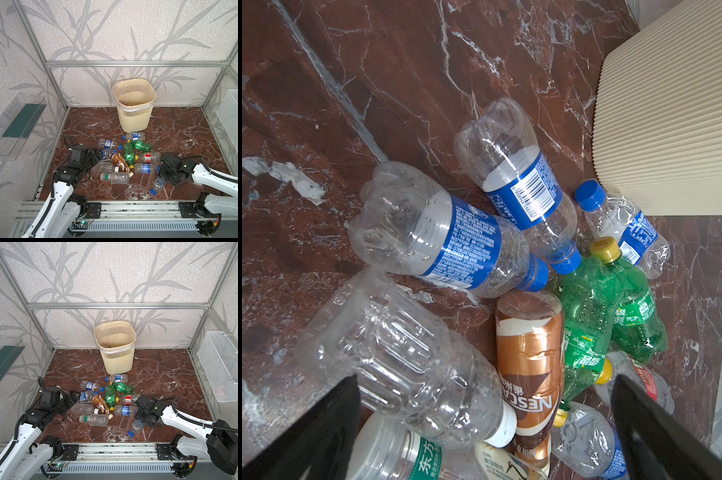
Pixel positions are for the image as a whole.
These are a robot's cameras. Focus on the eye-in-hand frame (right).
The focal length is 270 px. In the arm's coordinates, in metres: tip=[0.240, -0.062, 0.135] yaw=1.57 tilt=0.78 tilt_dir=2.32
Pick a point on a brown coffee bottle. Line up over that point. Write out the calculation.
Brown coffee bottle: at (530, 357)
Where the gripper would land: (410, 342)
Offset right in the picture ≈ 0.100 m
Offset up in the picture ≈ -0.031 m
Picture right, in the arm's axes = (cos(yaw), sin(yaw)) = (cos(1.57), sin(1.57)) = (0.001, 1.000)
Picture up, in the arm's axes = (-sin(yaw), cos(yaw)) = (-1.000, 0.001)
Move = offset right × picture right + offset up × picture up = 0.100 × (0.001, 1.000) + (-0.031) × (-1.000, 0.001) = (0.031, 0.100) m
Goal = tip + move = (0.240, -0.062) + (0.031, 0.100) = (0.271, 0.038) m
Length of the move = √(0.031² + 0.100²) = 0.105 m
Lined up already (within 0.02 m)? 0.105 ≥ 0.02, so no
